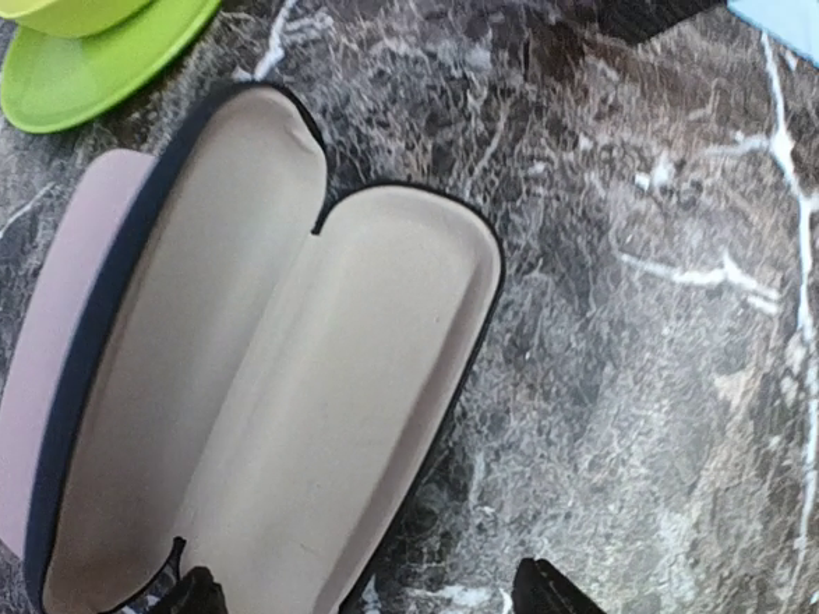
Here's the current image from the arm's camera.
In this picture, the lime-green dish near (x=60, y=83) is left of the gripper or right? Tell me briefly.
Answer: To center on the lime-green dish near (x=60, y=83), the arm must translate left.
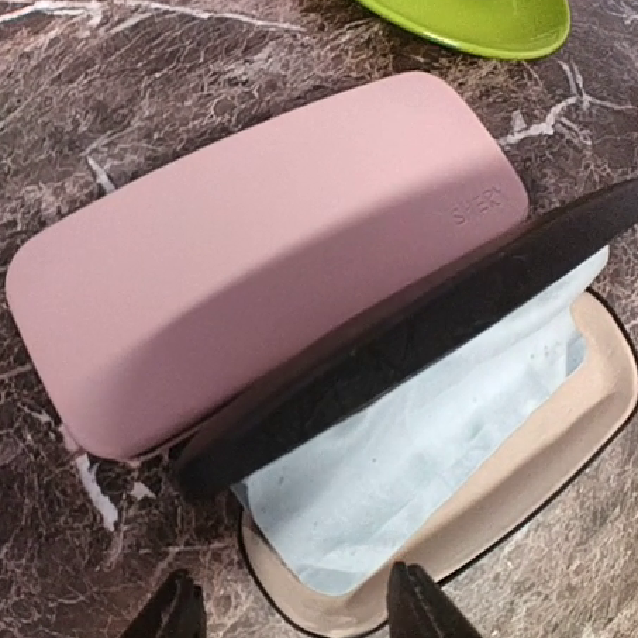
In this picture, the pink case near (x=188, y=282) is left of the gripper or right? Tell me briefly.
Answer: To center on the pink case near (x=188, y=282), the arm must translate left.
